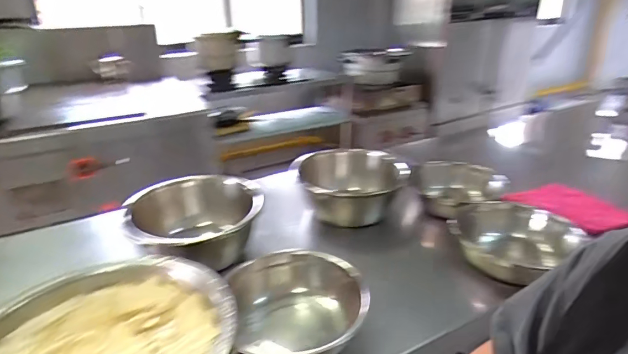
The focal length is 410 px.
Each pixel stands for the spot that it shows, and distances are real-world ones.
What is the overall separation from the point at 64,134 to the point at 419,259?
1822mm

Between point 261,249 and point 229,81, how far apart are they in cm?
186.0

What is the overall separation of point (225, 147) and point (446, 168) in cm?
189.5

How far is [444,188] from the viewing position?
1.252m

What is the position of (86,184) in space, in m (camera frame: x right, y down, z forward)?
(-1.078, 0.035, 1.942)

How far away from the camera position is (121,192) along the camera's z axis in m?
2.078

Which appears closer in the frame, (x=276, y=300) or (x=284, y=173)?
(x=276, y=300)

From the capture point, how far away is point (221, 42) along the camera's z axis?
2553mm

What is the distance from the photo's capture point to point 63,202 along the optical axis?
75.30 inches

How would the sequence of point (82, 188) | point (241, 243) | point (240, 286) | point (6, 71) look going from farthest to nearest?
point (82, 188)
point (6, 71)
point (241, 243)
point (240, 286)

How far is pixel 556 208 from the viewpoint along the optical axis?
113.5cm

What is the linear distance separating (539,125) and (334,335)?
236.2cm

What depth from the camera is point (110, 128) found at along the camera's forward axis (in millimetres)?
2059

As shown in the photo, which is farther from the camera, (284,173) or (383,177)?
(284,173)

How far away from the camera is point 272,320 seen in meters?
0.782

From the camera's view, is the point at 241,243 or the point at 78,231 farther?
the point at 78,231

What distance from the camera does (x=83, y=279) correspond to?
710 mm

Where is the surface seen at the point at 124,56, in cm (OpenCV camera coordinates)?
(-112.3, -71.1, 242.3)

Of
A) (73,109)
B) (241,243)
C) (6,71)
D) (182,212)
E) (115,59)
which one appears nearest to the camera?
(241,243)

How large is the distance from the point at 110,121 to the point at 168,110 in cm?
43.8

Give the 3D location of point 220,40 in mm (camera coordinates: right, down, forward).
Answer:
(-576, -843, 2535)

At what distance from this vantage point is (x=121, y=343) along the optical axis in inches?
24.03

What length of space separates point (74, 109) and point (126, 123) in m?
0.355
